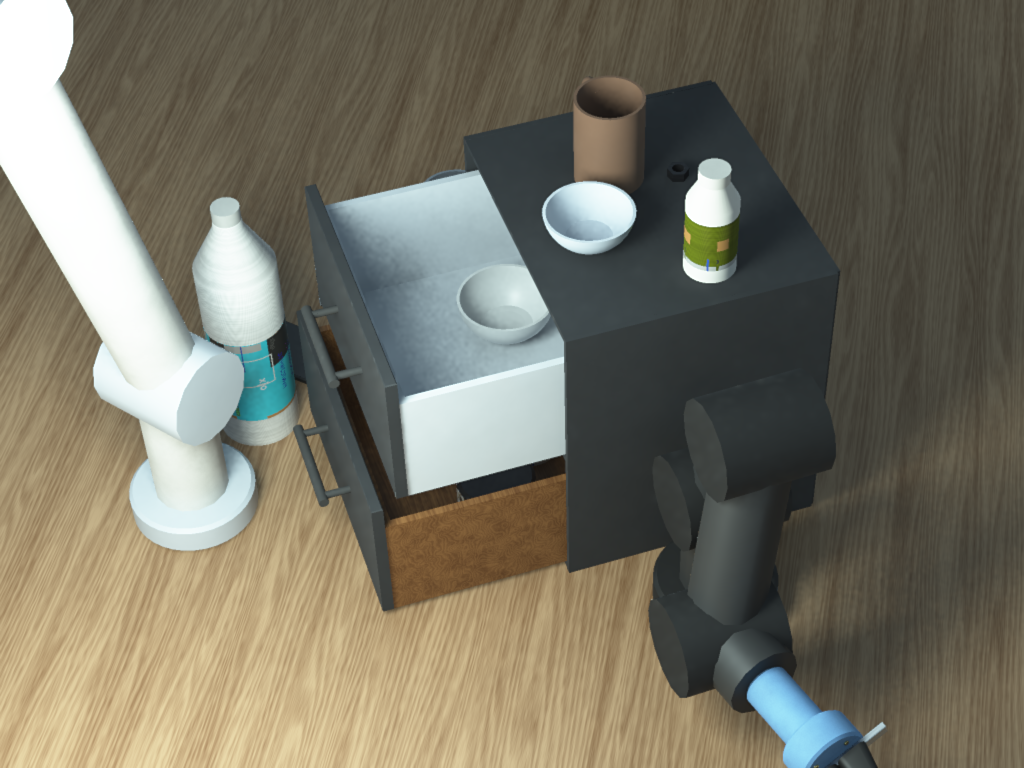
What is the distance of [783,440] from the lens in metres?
1.776

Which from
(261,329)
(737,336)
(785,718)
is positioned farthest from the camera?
(261,329)

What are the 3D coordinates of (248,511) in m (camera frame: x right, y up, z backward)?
(-0.281, -0.136, -2.160)

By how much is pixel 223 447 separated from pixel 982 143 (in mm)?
1058

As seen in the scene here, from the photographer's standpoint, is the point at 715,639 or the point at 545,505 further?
the point at 545,505

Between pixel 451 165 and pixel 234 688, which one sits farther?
pixel 451 165

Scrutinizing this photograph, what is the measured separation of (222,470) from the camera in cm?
214.1

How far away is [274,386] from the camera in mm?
2200

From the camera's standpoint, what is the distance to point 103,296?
73.63 inches

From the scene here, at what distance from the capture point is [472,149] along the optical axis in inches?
81.61

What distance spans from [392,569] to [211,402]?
0.247m

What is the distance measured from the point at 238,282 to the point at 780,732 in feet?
2.358

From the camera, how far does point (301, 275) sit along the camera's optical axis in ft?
8.027

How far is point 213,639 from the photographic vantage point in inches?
81.36

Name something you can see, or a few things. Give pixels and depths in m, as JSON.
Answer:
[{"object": "bowl", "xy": [589, 216], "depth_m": 1.986}]

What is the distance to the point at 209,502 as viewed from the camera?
214.4 centimetres

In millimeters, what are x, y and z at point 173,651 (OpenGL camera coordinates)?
(-343, -271, -2057)

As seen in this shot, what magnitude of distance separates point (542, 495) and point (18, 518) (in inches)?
23.05
